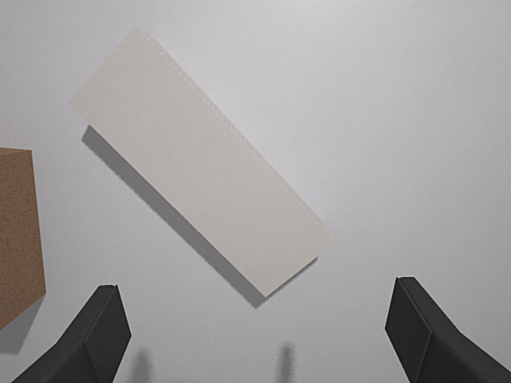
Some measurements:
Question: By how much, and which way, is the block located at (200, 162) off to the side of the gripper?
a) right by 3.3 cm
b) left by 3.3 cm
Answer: b

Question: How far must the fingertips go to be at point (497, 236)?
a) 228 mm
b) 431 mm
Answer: a

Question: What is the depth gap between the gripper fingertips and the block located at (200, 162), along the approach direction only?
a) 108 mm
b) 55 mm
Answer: a

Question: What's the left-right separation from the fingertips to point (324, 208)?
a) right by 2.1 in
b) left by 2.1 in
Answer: a

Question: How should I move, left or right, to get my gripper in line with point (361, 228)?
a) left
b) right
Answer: b

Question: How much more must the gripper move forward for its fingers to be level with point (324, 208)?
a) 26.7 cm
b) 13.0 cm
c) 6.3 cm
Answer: b

